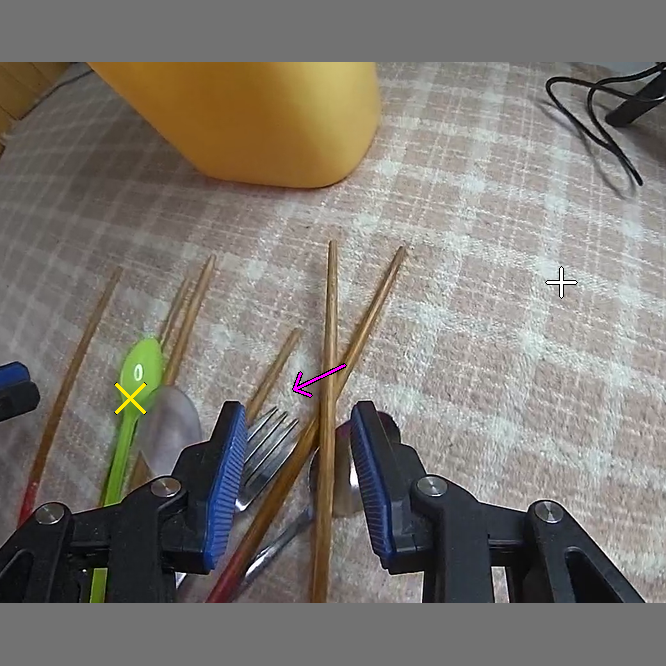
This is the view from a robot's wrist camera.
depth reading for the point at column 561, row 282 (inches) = 6
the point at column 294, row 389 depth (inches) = 7
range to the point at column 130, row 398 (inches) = 7
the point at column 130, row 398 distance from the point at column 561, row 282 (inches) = 9
